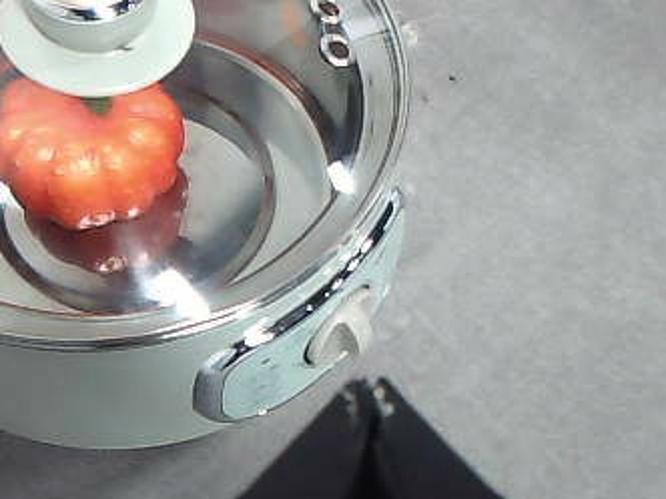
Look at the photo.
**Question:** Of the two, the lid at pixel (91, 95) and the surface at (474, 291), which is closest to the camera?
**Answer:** the lid at pixel (91, 95)

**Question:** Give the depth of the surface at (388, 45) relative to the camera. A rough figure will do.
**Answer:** 39cm

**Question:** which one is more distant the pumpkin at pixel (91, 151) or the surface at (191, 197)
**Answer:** the surface at (191, 197)

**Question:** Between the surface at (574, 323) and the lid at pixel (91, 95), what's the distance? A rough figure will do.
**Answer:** 28cm

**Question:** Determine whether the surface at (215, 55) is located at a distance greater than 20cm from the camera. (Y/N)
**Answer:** Y

